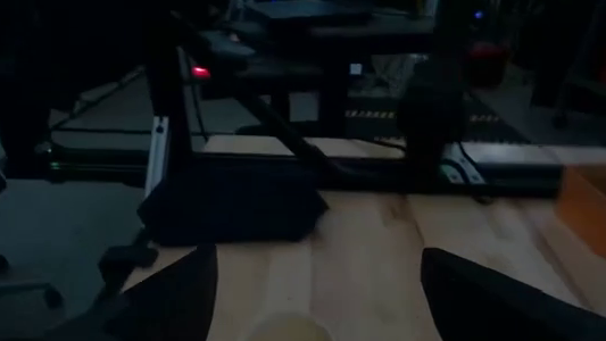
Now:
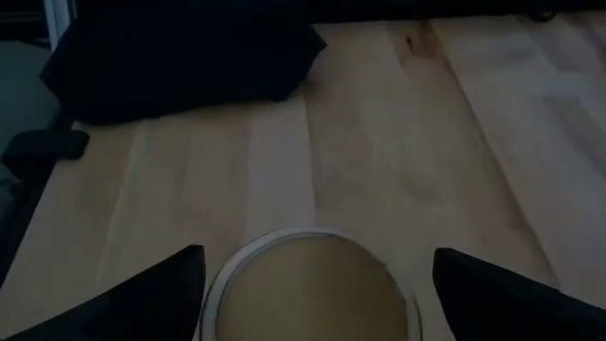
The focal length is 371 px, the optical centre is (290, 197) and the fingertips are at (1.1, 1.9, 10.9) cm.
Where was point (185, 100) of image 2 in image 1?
[228, 235]
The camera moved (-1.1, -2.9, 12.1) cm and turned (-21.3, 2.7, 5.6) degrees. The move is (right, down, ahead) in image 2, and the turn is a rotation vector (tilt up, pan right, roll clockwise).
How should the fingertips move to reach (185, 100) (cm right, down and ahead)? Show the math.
In image 1: (228, 235)
Lens distortion: small
With the camera's turn undone = (228, 235) rotated by (21.3, -2.7, -5.6) degrees = (205, 102)
Parallax in x = 205 − 185 = 20 px
Pixels from centre = 205 − 290 = -85 px
Depth = (focal length × move right − pixels from centre × move ahead) / parallax = (371 × (-1.1) − (-85) × 12.1) / 20 = (-408.1 − (-1028.5)) / 20 = 620.4 / 20 = 31.0 cm
Right of the camera = (x − centre x) × depth / focal length = (185 − 290) × 31.0 / 371 = -8.8 cm
Down from the camera = (y − centre y) × depth / focal length = (100 − 197) × 31.0 / 371 = -8.1 cm
From the fingertips = (right, down, depth) − fingertips = (-8.8, -8.1, 31.0) − (1.1, 1.9, 10.9) = (-9.9, -10.0, 20.1) cm
Would the fingertips close on that exact spot? no
